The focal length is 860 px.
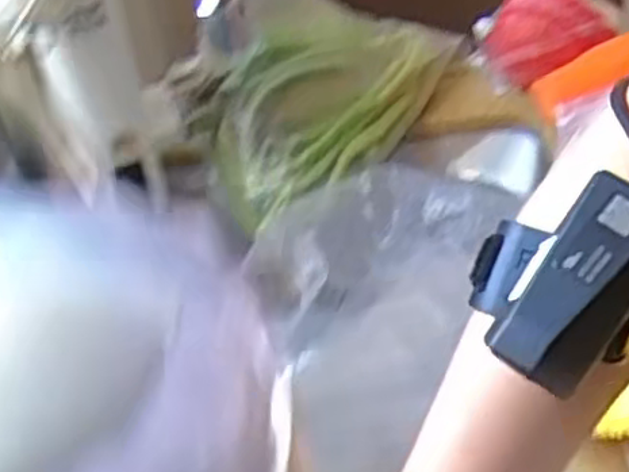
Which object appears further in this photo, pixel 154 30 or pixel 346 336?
pixel 154 30

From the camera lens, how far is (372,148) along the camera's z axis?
2.056 ft

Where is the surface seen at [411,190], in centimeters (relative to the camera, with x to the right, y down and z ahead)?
(6.6, -3.2, 57.8)

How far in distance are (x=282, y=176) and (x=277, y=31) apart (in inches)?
4.42

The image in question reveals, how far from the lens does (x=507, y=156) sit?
2.105 feet

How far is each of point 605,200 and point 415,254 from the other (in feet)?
1.00

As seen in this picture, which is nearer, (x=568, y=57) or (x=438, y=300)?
(x=438, y=300)

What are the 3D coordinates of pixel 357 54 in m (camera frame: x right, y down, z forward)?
(0.034, -0.141, 0.660)

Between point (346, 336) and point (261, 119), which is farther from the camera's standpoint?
point (261, 119)

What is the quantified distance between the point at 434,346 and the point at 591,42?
0.30m

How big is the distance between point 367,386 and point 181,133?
26.0cm

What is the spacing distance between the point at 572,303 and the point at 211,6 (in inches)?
9.18

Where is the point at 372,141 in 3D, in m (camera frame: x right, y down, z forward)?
(0.043, -0.070, 0.627)

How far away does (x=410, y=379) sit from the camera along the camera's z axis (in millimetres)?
477

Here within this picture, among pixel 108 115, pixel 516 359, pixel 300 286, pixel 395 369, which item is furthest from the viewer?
pixel 108 115

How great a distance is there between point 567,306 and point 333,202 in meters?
0.34

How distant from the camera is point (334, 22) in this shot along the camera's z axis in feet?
2.18

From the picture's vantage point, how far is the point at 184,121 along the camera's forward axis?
0.63 metres

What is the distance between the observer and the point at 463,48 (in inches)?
28.23

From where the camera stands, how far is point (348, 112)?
63.7 centimetres

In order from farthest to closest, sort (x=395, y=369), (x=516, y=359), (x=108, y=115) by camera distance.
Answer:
(x=108, y=115) > (x=395, y=369) > (x=516, y=359)

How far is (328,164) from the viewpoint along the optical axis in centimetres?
61.9

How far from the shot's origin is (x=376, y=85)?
0.66m
